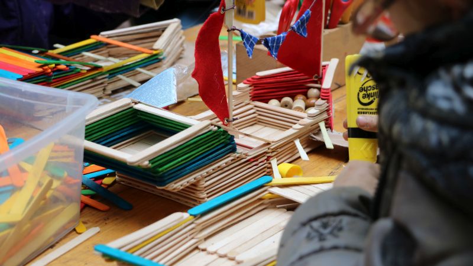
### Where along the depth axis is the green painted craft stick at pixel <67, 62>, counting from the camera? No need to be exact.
134 centimeters.

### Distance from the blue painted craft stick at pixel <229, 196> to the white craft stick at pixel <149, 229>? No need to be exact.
Close to 12 centimeters.

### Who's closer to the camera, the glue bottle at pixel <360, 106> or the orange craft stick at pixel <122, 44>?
The glue bottle is closer to the camera.

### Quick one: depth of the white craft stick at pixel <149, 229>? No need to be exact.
Its depth is about 92 centimeters.

